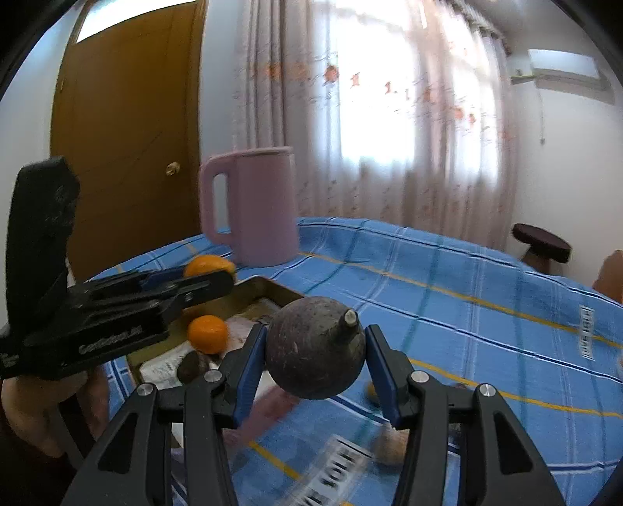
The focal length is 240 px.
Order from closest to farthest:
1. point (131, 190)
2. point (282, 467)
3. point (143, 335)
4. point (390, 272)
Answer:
point (143, 335) < point (282, 467) < point (390, 272) < point (131, 190)

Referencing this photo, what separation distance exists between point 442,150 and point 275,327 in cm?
157.0

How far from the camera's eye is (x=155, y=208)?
0.879m

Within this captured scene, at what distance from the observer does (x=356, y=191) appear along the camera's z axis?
1176 millimetres

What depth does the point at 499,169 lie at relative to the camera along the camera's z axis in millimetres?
1464

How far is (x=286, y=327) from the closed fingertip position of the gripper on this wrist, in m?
0.034

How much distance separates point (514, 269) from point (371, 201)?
1.016 m

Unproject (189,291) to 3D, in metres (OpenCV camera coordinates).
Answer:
(-0.073, 0.014, 0.127)

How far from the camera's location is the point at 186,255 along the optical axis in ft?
1.445

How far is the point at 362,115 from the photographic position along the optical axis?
1008 millimetres

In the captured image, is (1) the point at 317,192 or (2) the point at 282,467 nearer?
(2) the point at 282,467

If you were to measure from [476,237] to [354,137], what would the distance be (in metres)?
1.412

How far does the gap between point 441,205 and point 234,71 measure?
139.0 centimetres

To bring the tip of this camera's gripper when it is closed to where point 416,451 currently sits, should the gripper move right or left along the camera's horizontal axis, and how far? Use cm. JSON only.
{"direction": "right", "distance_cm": 2.5}

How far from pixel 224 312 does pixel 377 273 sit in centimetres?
24.9

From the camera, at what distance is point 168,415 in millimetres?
60

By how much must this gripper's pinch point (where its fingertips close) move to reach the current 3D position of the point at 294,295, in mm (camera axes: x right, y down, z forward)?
(-23, -5, 147)

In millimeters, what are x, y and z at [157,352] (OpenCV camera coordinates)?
(-182, 98, 222)

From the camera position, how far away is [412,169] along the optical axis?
1.237 meters

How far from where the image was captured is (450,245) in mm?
367

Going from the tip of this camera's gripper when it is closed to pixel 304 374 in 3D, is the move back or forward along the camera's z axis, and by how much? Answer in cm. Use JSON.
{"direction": "back", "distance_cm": 3.8}

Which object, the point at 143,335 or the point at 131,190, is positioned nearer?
the point at 143,335

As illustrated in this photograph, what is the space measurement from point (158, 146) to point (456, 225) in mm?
1892

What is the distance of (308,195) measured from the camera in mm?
1065

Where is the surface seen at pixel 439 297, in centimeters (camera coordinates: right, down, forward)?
(18.9, 4.4, 32.4)

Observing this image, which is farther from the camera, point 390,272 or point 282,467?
point 390,272

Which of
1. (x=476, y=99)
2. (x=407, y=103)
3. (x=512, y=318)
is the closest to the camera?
(x=512, y=318)
